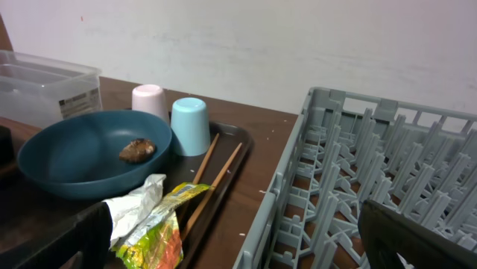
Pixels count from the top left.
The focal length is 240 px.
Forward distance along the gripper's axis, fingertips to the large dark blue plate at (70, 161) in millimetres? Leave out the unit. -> 249
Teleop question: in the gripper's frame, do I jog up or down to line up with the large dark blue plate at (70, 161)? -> down
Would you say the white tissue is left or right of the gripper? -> left
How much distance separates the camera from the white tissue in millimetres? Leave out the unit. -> 266
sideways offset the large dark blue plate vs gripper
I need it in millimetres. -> left by 261
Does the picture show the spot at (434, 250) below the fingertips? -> yes
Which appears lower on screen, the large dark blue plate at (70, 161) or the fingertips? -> the fingertips
